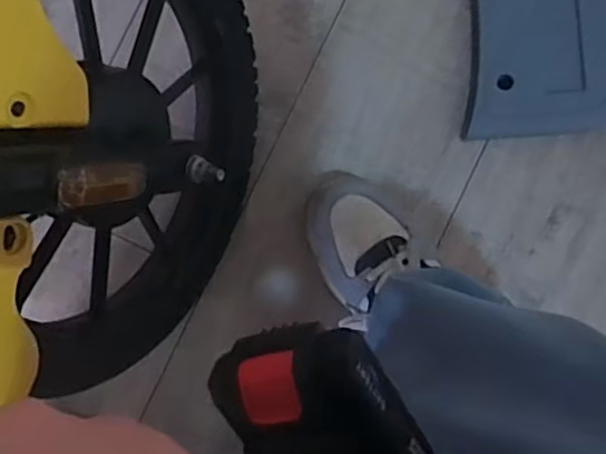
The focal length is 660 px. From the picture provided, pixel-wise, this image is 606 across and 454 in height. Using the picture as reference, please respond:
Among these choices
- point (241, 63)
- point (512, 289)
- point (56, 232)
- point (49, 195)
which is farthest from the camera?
point (512, 289)

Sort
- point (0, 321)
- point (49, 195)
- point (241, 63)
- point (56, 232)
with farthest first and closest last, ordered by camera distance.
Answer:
point (241, 63)
point (56, 232)
point (0, 321)
point (49, 195)

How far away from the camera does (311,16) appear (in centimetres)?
69.9

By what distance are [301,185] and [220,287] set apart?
13.8 cm

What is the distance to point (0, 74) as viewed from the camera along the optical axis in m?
0.34

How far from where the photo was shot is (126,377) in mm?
689

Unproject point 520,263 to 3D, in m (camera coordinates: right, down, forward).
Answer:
(0.224, 0.037, 0.700)

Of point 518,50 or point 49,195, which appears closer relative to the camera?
point 49,195

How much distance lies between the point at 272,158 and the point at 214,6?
0.19 metres

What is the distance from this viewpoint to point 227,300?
0.70 meters

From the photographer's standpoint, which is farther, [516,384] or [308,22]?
[308,22]

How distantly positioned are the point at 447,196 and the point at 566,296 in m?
0.16

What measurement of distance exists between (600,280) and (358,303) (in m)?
0.26

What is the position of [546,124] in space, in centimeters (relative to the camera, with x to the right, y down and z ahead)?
(24.7, -10.5, 68.6)

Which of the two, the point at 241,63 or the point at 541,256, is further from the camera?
the point at 541,256

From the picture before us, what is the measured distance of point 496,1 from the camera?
68.5cm

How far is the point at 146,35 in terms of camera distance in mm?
520

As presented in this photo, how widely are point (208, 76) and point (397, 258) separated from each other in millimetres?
243

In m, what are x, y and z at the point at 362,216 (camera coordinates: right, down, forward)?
(0.057, -0.010, 0.644)

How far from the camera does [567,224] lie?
0.70 metres

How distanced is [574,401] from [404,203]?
1.265 ft

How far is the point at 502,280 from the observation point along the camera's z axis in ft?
2.28

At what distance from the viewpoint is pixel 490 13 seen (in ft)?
2.25
